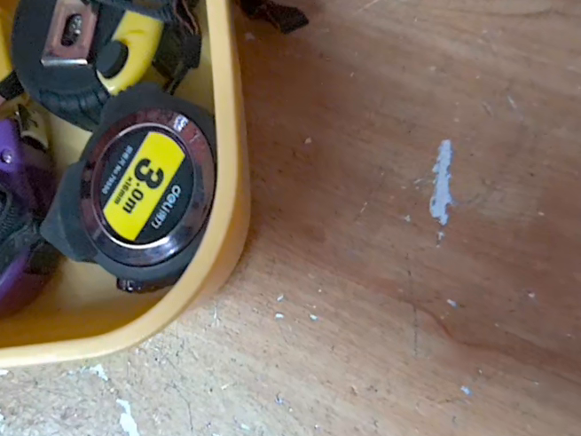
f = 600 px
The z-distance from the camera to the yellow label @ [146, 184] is 7.3 inches.
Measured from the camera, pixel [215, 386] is 8.7 inches away.
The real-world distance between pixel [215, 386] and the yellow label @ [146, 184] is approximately 3.1 inches.
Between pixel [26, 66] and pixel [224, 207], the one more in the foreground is pixel [224, 207].
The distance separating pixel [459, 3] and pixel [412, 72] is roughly 1.1 inches.
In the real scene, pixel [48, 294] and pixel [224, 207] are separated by 4.3 inches, point to point.
